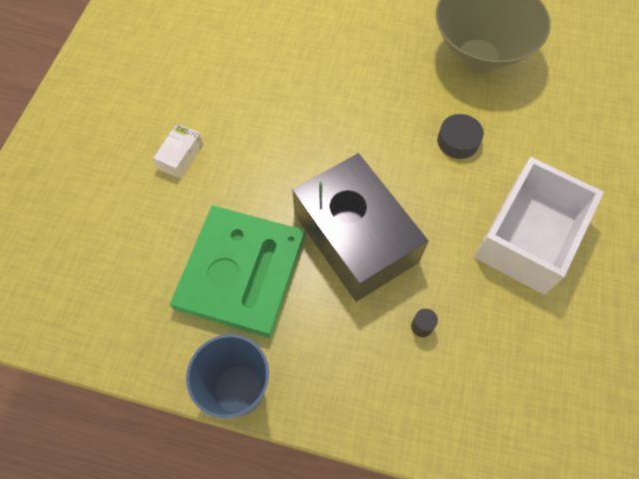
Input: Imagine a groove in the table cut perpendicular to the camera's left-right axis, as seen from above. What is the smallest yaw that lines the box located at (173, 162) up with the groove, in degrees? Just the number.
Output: 24
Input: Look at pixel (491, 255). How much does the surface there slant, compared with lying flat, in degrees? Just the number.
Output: 90
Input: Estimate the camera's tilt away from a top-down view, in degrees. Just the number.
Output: 25
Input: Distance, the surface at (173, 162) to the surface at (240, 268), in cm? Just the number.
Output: 17
